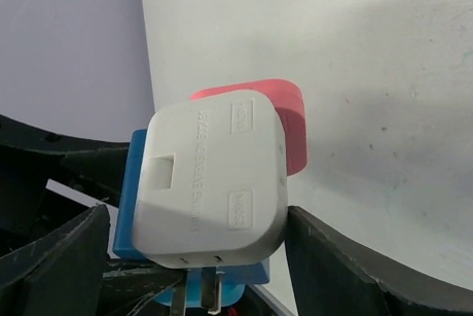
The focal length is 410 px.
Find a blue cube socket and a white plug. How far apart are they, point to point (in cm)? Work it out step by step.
Blue cube socket: at (238, 277), depth ~ 18.3 cm
White plug: at (210, 208), depth ~ 14.1 cm
Gap in the image plane ~ 3.8 cm
Depth gap = 18.3 - 14.1 = 4.2 cm
Distance = sqrt(gap in the image plane**2 + depth gap**2) = sqrt(3.8**2 + 4.2**2) = 5.7 cm
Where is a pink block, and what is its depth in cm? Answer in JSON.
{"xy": [284, 94], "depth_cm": 17.7}
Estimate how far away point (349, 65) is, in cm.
25.1
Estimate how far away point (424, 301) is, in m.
0.064
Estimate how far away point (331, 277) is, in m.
0.095
